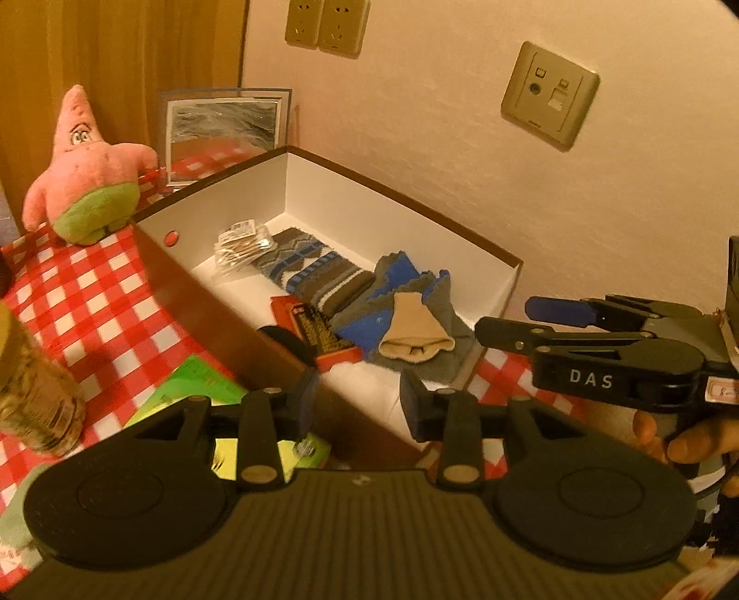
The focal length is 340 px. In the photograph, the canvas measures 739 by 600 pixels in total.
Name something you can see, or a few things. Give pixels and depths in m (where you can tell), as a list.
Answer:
- box (324,171): 0.422 m
- clear plastic packet (240,249)
- tan lid (6,336)
- red-and-white checked tablecloth (93,296): 0.339 m
- green packet (194,383): 0.222 m
- beige sock (416,333): 0.341 m

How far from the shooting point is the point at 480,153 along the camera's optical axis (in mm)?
342

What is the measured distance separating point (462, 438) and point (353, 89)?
0.46 meters

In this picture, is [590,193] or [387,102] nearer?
[590,193]

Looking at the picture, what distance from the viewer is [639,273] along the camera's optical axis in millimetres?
264

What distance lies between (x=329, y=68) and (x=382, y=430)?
1.540ft

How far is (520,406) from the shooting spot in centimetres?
8.6

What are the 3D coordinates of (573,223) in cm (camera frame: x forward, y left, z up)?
(30.0, -21.9, 7.1)

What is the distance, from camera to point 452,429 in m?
0.08

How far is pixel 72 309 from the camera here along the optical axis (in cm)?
31.7

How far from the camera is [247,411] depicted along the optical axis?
0.284ft

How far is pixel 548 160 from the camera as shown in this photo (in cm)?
29.1

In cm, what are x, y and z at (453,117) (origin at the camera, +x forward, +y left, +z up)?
(34.2, -10.5, 19.6)

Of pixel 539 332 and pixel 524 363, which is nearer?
pixel 539 332

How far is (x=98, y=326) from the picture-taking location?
31.5 cm

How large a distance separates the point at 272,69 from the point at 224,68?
0.11 m

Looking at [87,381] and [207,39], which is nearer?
[87,381]

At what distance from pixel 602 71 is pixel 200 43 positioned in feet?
2.00
